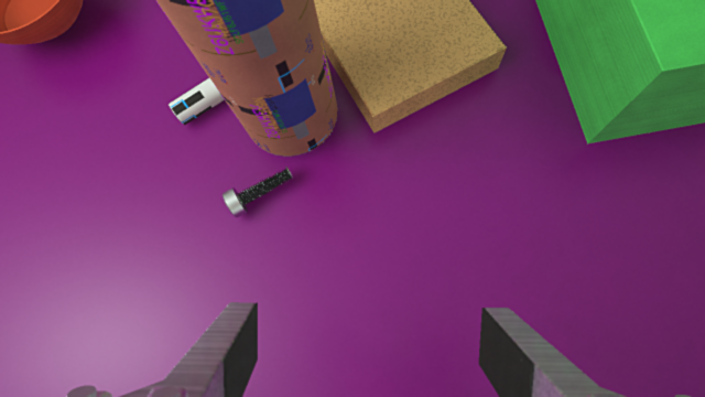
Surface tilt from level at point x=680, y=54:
0°
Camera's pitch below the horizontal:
72°
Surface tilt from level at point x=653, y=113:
90°
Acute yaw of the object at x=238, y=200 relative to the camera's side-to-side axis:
29°
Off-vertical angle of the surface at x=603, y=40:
0°
